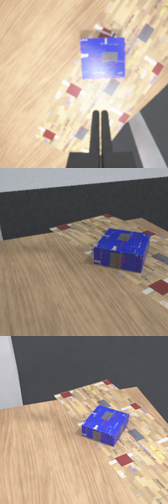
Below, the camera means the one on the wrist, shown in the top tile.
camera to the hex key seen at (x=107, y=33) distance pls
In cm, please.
About 42.7 centimetres.
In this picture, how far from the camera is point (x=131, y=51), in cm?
About 43.9 centimetres.
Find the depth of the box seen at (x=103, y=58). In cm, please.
About 41.1 centimetres.
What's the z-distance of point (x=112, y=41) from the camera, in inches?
About 15.6 inches.
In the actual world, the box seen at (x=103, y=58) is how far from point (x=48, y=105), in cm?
About 22.0 centimetres.
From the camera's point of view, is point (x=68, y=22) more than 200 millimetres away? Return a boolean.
True
